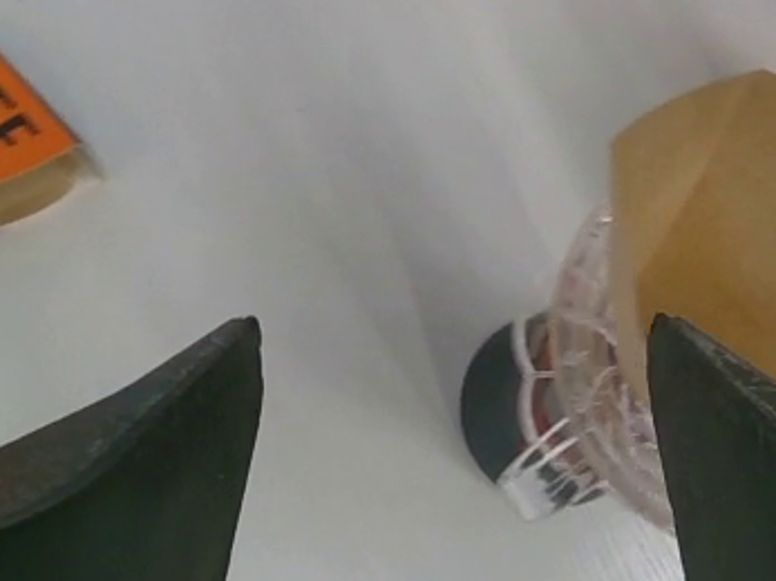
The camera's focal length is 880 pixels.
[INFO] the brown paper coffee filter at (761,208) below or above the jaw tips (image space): Above.
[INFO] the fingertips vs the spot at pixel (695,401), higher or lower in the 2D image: Higher.
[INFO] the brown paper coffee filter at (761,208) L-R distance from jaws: Right by 8.1 cm.
